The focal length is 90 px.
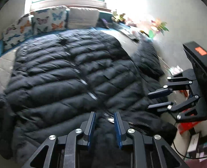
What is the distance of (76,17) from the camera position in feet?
4.227

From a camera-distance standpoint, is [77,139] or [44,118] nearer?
[77,139]

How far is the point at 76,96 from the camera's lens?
0.611 ft

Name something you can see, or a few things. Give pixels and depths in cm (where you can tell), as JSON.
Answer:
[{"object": "beige cushion", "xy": [83, 16], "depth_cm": 133.9}, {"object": "grey quilted mat", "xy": [0, 65]}, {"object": "large black puffer jacket", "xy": [70, 80], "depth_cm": 20.6}]

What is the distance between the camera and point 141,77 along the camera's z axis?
0.868 ft

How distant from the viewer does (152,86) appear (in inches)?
9.28

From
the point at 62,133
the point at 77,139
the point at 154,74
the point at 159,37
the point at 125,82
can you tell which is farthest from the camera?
the point at 159,37

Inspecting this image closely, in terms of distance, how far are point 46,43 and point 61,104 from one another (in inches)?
10.48

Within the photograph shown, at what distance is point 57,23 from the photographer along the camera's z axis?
114.5 cm

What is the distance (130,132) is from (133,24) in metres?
2.178

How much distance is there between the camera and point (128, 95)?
0.685 feet

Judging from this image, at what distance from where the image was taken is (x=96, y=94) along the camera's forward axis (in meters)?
0.205

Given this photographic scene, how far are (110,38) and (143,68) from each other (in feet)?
0.640

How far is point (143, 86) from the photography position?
235 mm

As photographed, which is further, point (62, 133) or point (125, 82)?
point (125, 82)

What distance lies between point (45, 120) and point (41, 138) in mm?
36

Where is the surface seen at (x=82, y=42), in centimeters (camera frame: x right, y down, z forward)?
(-8.2, -16.1, 31.2)

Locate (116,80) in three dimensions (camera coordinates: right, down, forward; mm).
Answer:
(35, -10, 234)
